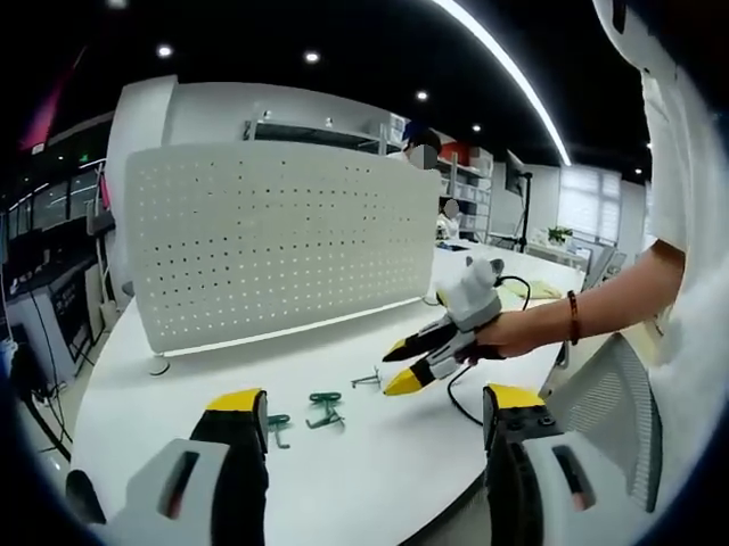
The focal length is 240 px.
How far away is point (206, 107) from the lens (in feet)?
5.598

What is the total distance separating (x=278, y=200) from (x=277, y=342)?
0.267 meters

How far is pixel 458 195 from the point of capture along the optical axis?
3.756 meters

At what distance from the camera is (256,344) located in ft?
1.377

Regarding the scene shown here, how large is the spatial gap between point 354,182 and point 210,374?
0.453 metres

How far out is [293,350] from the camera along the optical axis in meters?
0.417

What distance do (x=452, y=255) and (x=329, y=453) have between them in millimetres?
1286

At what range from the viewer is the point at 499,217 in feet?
15.701

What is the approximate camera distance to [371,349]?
44.2cm

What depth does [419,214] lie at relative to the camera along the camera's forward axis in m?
0.595

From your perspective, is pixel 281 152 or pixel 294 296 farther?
pixel 294 296

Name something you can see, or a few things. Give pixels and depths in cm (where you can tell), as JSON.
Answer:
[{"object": "white table", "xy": [365, 466], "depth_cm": 20.8}, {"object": "small grey metal hook", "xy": [367, 379], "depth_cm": 35.8}, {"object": "white perforated mounting plate", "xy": [273, 245], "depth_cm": 40.7}, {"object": "black cable", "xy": [461, 411]}]

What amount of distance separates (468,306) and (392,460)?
20.3 cm

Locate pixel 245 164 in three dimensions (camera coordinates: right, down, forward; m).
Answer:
(-0.210, -0.191, 0.330)

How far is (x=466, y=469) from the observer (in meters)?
0.196

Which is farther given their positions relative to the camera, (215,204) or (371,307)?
(371,307)

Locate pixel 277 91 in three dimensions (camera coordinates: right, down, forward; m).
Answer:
(-1.153, -2.304, 2.129)

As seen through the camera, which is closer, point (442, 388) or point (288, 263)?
point (442, 388)
